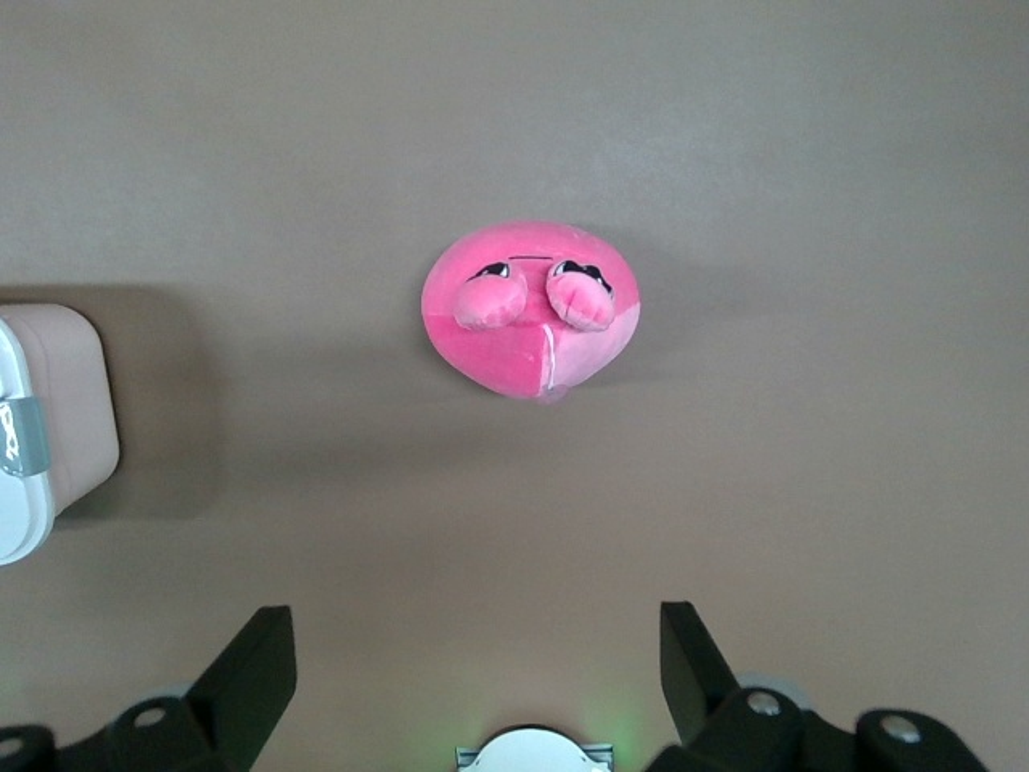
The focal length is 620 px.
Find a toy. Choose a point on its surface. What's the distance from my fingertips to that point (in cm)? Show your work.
Where the fingertips would meet: pixel (477, 615), depth ≈ 16.4 cm
Toy: pixel (531, 309), depth ≈ 46.3 cm
Ahead = object depth - fingertip depth = 46.3 - 16.4 = 29.9 cm
Right of the fingertips ≈ 2.1 cm
Down from the fingertips ≈ -11.8 cm
Straight-line distance = √(ahead² + right² + down²) = √(29.9² + 2.1² + (-11.8)²) = 32.2 cm
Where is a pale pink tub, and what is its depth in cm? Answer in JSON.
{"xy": [68, 386], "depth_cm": 55.6}
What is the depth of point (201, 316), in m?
0.630
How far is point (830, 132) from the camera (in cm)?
56.4
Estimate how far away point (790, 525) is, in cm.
65.2
